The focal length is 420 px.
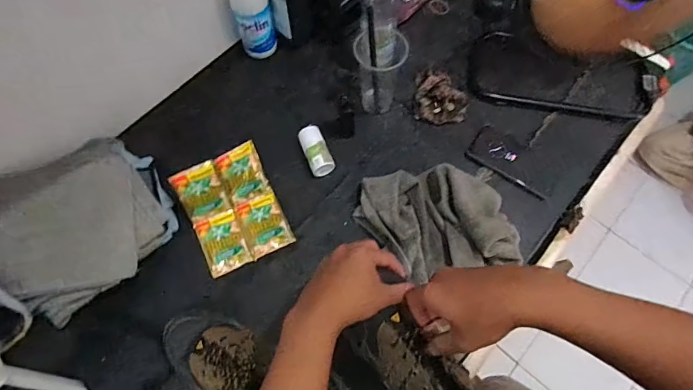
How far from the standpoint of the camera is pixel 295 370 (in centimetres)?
39.6

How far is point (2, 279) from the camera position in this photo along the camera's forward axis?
60.8 centimetres

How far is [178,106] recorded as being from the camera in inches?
32.53

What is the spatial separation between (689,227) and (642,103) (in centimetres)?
94.2

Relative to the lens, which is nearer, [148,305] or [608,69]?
[148,305]

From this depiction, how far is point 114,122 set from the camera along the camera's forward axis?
767mm

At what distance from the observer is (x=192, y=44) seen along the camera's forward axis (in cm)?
81.3

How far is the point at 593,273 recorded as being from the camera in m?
1.439

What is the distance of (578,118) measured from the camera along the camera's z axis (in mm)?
800

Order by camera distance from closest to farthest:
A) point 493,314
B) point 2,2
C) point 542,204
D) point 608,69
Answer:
point 493,314
point 2,2
point 542,204
point 608,69

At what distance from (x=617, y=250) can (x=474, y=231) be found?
1.085 m

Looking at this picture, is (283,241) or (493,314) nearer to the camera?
(493,314)

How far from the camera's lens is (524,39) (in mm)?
856

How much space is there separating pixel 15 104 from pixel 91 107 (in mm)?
108

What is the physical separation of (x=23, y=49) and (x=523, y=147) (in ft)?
2.729

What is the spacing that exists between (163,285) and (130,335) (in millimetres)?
86

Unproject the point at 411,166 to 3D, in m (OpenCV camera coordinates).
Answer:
(0.119, -0.053, 0.776)

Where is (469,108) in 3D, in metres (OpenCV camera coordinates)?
(0.237, -0.165, 0.808)

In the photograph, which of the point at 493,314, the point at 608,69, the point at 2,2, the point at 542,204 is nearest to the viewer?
the point at 493,314

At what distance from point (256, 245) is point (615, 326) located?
0.520 m

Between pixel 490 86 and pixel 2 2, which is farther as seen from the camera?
pixel 490 86

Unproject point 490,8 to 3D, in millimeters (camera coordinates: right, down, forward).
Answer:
(297, -384, 870)

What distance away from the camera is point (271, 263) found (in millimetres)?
704
